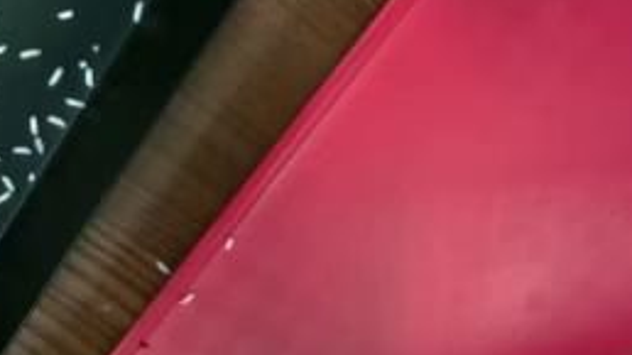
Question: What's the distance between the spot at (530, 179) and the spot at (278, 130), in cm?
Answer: 10.9 cm.

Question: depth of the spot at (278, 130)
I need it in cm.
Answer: 28.6 cm.

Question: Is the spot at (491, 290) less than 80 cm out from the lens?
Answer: Yes.

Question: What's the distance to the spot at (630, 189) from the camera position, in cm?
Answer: 35.6 cm.

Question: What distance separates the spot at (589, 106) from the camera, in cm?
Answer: 33.0 cm.

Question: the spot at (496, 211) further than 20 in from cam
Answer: No.

